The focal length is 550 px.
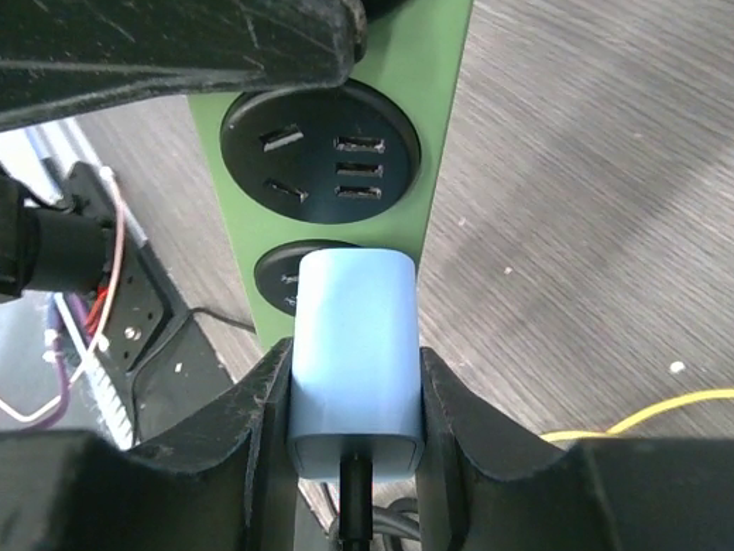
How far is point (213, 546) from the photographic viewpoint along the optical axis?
5.9cm

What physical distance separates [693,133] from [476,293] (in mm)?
111

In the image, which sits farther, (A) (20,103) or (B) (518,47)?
(B) (518,47)

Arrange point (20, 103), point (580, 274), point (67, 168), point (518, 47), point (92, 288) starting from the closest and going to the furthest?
point (20, 103), point (580, 274), point (518, 47), point (92, 288), point (67, 168)

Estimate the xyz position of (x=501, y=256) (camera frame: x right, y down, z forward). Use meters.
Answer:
(0.063, -0.009, 0.260)

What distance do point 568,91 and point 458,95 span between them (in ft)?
0.18

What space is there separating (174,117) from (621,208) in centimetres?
33.5

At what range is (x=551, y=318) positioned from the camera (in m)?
0.24

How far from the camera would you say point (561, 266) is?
0.798 feet

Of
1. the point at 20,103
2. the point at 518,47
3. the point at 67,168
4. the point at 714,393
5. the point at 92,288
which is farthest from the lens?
the point at 67,168

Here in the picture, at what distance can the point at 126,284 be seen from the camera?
42.7 cm

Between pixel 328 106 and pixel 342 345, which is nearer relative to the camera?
pixel 328 106

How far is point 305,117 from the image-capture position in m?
0.10

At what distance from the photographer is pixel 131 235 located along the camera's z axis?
43.9 centimetres

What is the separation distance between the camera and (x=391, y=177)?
0.11 metres

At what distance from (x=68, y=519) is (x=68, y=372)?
0.50 meters

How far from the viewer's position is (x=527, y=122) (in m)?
0.26

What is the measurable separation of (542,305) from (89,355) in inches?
14.41

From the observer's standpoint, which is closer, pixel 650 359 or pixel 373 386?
pixel 373 386

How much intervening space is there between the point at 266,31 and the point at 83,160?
497mm

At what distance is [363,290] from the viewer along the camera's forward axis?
0.410 ft

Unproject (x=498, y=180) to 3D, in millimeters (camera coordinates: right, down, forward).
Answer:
(63, -45, 265)

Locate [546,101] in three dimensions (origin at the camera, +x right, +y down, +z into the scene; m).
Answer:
(0.083, -0.080, 0.255)
